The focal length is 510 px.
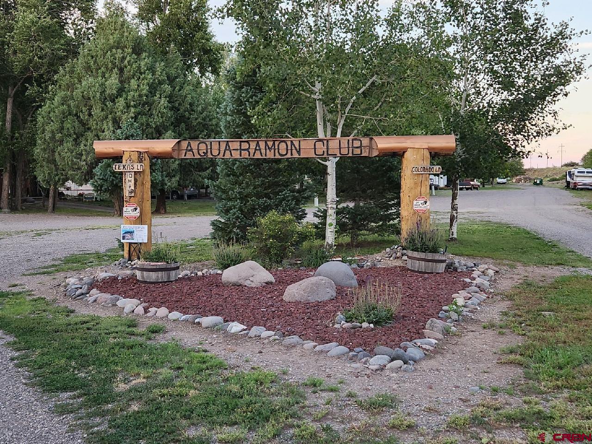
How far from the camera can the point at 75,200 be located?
1641 inches

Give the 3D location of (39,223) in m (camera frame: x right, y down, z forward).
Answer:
(-12.04, 0.05, 24.12)

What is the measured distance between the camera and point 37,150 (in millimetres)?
28500

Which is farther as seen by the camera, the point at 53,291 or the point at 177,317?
the point at 53,291

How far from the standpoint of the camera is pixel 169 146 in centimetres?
1108

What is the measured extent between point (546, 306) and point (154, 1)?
108 feet

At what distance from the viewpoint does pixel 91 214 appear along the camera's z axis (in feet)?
101

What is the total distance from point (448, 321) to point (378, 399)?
2.84 meters

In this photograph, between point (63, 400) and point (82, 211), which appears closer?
point (63, 400)

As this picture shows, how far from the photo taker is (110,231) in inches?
798

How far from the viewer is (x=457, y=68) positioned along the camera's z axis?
13.7 m

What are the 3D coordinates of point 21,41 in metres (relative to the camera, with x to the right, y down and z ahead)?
(-14.87, -9.78, 27.94)

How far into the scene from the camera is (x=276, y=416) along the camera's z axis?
4.04m

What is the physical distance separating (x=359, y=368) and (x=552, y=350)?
2.09 m

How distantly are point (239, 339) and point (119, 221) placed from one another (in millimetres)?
22123

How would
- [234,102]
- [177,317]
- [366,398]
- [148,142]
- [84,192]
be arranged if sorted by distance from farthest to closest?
1. [84,192]
2. [234,102]
3. [148,142]
4. [177,317]
5. [366,398]

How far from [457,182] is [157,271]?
8999mm

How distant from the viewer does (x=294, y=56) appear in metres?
11.5

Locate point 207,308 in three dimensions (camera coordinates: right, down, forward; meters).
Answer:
(-1.29, 1.26, 7.49)

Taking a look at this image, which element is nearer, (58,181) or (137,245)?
(137,245)

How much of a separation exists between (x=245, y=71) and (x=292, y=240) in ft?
13.7

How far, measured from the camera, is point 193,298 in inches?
321

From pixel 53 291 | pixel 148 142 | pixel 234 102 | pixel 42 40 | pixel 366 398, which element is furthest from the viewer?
pixel 42 40
